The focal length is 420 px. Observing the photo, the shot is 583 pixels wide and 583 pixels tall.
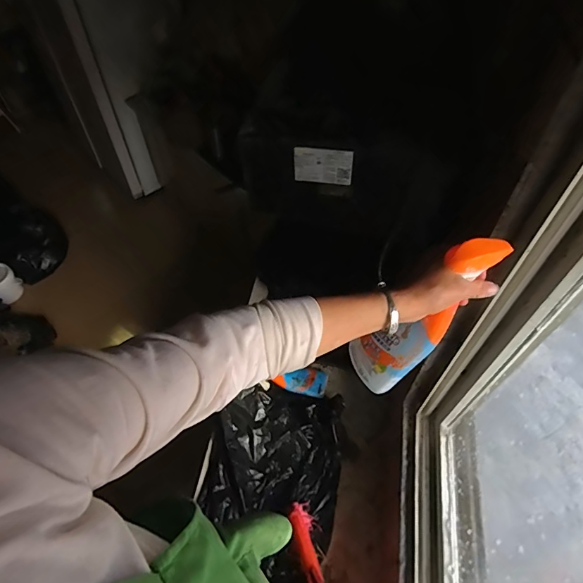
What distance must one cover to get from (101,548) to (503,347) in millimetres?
711

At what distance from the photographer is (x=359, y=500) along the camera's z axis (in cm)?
126.6

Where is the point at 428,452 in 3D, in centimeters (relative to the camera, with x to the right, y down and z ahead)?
(34.8, 40.9, 105.8)

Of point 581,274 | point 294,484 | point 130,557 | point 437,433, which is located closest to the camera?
point 130,557

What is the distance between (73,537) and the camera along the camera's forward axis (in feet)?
0.592

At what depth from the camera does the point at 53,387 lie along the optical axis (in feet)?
0.690

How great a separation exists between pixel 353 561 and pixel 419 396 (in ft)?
1.676

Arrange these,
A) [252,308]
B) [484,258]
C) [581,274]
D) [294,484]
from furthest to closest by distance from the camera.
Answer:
[294,484], [581,274], [484,258], [252,308]

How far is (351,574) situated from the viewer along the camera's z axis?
3.690 ft

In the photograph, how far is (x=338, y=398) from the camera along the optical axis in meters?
1.331

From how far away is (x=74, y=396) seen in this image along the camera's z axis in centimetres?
21.7

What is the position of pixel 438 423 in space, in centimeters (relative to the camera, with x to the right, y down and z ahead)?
(37.2, 33.5, 105.4)

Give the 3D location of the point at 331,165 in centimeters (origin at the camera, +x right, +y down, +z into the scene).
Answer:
(7.7, -24.1, 79.6)

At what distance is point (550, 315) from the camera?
2.070 feet

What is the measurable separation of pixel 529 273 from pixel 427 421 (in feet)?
1.968

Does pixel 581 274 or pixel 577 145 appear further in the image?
pixel 581 274

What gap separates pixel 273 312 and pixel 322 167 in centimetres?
48.7

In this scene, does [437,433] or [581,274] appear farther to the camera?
[437,433]

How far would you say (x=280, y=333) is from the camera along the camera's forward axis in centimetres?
38.9

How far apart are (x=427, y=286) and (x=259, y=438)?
39.05 inches

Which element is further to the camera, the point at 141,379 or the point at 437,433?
the point at 437,433

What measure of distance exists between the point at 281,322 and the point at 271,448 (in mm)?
1014
